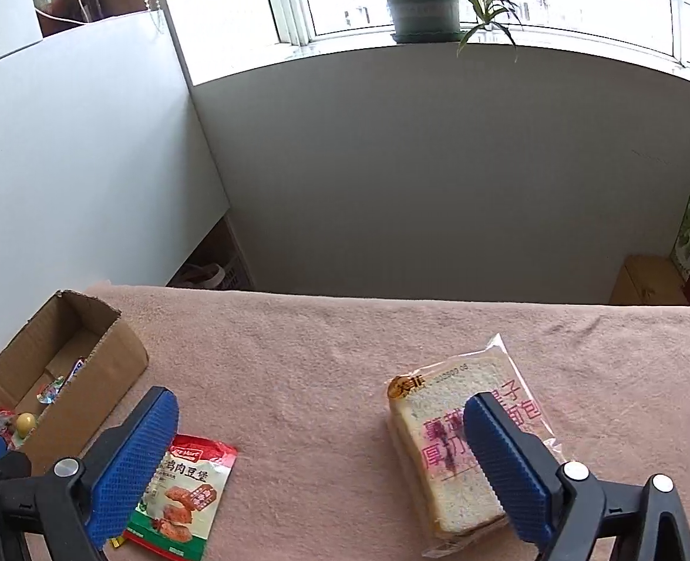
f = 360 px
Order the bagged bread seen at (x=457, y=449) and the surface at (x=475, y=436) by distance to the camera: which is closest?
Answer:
The surface at (x=475, y=436).
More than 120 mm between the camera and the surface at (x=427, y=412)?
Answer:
Yes.
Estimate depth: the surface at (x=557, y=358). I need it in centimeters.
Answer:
Approximately 24.9 cm.
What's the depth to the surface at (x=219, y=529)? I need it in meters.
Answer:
Approximately 0.189 m.
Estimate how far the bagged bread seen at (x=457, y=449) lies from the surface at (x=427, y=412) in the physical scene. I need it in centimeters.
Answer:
Approximately 3.0 cm.
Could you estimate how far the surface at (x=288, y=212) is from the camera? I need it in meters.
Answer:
Approximately 0.824 m.
